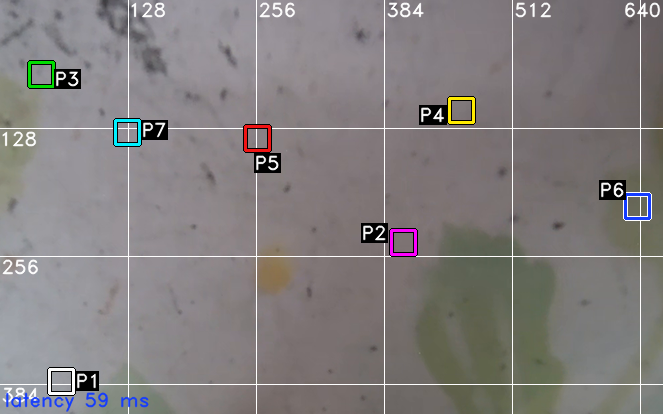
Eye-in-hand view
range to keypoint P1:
79 millimetres
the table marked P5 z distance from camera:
78 millimetres
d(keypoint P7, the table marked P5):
22 millimetres
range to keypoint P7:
74 millimetres
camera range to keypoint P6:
92 millimetres
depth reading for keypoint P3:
70 millimetres
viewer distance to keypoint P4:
83 millimetres
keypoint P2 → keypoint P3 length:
67 millimetres
